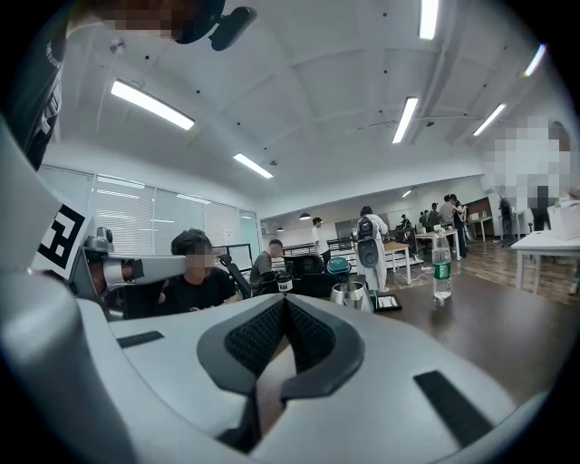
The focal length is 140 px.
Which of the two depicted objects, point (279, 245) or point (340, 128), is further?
point (340, 128)

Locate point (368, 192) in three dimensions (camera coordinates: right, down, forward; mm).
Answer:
(2238, -1027, 3507)

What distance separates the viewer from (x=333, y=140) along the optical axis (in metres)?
3.28

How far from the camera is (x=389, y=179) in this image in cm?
328.0

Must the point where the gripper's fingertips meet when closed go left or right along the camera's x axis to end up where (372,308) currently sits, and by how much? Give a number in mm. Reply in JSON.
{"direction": "right", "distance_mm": 240}

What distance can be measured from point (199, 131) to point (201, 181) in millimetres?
1144

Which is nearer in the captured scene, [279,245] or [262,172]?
[279,245]

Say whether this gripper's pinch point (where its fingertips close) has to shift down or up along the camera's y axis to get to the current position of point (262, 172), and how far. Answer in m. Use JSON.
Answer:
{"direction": "up", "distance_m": 1.347}

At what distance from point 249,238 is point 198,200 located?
71.34 inches

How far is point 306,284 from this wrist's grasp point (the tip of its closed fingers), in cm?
83.4

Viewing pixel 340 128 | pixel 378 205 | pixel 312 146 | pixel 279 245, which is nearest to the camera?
pixel 279 245

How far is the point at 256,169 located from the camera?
2834 mm

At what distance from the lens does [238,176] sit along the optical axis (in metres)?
3.98

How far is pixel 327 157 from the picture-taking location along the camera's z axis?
13.005 ft

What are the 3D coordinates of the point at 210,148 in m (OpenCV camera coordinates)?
(-1.877, -1.934, 2.751)

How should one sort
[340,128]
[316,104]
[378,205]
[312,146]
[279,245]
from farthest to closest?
[378,205], [312,146], [340,128], [316,104], [279,245]

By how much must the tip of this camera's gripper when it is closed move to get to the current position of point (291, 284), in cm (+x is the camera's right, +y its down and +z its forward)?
(1.9, 25.8, 63.5)

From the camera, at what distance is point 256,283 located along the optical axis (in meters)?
1.64

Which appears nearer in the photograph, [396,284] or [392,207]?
[396,284]

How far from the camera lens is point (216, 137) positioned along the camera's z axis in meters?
2.52

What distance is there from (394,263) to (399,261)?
73.0 centimetres

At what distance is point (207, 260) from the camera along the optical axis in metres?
0.66

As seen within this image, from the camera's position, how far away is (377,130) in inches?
109.14

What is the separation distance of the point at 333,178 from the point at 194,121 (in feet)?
12.03

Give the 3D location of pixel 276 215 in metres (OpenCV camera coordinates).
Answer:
(-0.409, -0.453, 4.512)

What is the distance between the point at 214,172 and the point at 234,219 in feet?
4.59

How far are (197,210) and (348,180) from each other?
13.234ft
